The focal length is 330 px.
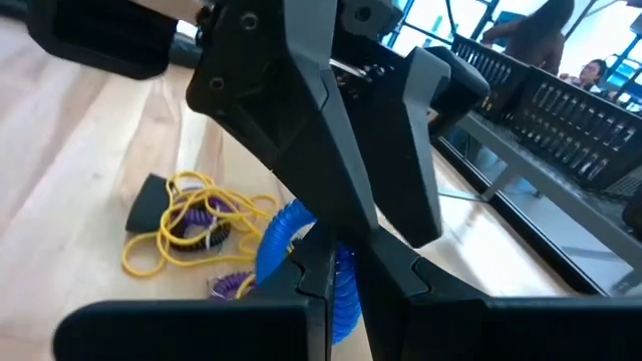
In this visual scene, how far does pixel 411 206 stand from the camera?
4.42 inches

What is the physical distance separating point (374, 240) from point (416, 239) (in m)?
0.029

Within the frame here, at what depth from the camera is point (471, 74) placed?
0.526ft

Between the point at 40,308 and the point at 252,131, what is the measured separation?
0.155m

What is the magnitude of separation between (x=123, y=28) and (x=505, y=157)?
260 millimetres

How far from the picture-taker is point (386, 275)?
0.072 metres

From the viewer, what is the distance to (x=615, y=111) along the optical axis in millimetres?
209

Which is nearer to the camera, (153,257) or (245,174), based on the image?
(153,257)

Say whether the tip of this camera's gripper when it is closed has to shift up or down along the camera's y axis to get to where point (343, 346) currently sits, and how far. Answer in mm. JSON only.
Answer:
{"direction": "down", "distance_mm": 91}

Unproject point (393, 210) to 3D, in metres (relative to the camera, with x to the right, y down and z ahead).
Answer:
(0.027, 0.011, 0.119)

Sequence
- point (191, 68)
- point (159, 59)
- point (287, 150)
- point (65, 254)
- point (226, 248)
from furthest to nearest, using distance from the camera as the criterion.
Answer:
point (191, 68) > point (226, 248) > point (65, 254) > point (159, 59) > point (287, 150)

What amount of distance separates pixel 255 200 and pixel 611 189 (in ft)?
0.876

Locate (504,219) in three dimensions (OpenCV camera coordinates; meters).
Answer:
(0.271, 0.058, 0.477)

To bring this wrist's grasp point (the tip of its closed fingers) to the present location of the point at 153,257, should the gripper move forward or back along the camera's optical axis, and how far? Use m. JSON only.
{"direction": "forward", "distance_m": 0.106}

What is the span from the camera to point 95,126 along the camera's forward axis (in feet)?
0.990

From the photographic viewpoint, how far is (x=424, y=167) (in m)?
0.114

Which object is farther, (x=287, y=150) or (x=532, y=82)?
(x=532, y=82)

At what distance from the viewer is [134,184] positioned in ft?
0.860

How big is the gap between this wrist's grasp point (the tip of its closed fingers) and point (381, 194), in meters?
0.024

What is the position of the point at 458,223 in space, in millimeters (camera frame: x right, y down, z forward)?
(177, 55, 415)

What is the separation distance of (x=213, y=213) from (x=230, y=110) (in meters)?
0.139

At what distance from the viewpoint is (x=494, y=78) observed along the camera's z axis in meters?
0.298

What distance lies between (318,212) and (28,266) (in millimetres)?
187

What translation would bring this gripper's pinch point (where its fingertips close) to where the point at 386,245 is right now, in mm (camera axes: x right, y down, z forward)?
(7, -2, -26)

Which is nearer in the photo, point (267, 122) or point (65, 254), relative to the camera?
point (267, 122)

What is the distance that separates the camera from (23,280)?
0.174 m

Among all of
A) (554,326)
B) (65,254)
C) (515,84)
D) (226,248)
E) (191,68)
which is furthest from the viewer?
(191,68)
